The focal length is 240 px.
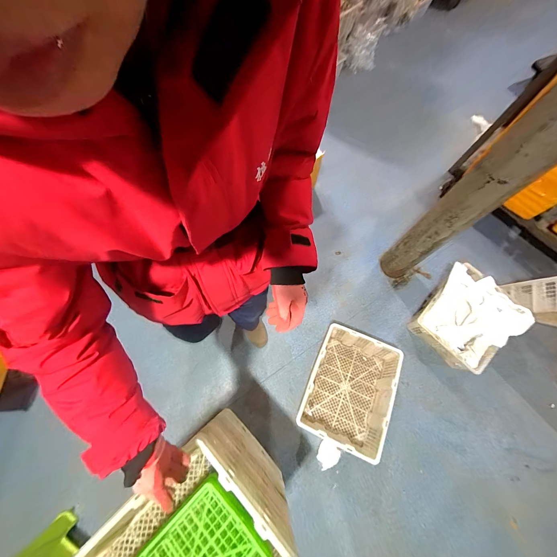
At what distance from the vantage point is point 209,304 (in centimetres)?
53.2

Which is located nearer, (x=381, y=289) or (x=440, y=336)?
(x=440, y=336)

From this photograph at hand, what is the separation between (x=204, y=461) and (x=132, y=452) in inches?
15.59

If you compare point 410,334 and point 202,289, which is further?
point 410,334

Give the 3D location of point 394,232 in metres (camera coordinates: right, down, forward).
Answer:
(0.745, -0.293, 1.564)

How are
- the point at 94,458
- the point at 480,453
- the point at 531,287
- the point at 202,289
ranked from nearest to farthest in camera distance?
the point at 94,458
the point at 202,289
the point at 480,453
the point at 531,287

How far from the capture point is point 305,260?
43.2cm

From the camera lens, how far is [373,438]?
3.499 feet

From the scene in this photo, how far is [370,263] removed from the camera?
58.68 inches

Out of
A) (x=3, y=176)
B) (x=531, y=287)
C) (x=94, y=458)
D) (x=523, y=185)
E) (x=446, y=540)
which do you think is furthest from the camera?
(x=531, y=287)

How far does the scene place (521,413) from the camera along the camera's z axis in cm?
120.0

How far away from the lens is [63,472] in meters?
1.067

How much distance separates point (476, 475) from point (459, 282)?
87.5 centimetres

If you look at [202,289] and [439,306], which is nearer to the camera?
[202,289]

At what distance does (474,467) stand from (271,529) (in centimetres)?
112.2

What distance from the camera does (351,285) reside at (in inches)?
57.09

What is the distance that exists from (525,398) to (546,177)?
1.119 m

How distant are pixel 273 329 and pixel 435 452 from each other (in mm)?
927

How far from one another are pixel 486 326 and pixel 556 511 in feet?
2.694

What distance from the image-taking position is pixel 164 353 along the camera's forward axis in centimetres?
121.9

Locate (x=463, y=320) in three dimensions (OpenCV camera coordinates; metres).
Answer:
(0.873, 0.197, 1.151)

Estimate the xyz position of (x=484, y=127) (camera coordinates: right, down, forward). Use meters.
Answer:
(1.507, -1.109, 1.785)

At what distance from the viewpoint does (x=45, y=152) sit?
0.155 meters
